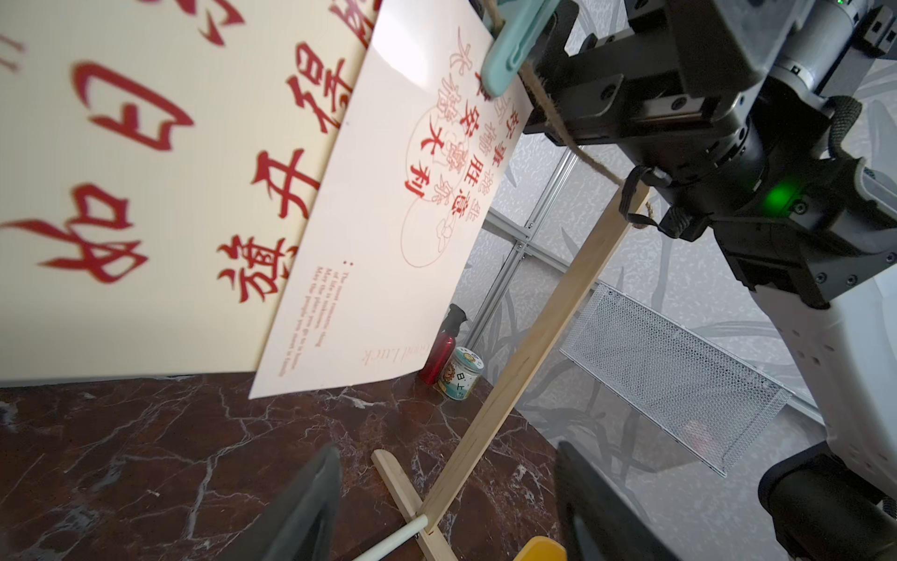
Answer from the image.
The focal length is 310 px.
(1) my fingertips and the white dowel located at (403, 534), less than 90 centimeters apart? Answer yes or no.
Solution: Yes
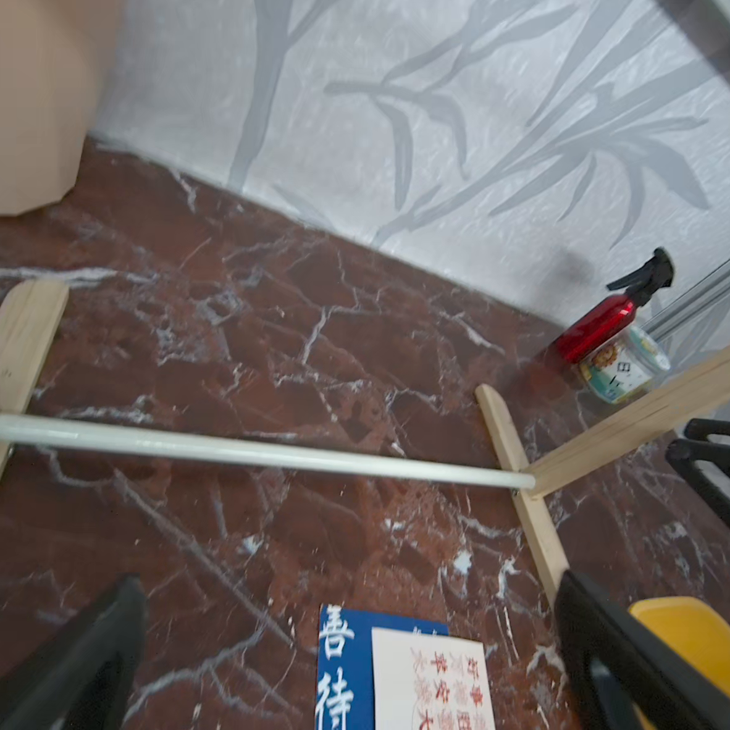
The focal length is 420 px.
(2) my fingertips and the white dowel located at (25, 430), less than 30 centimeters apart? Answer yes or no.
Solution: Yes
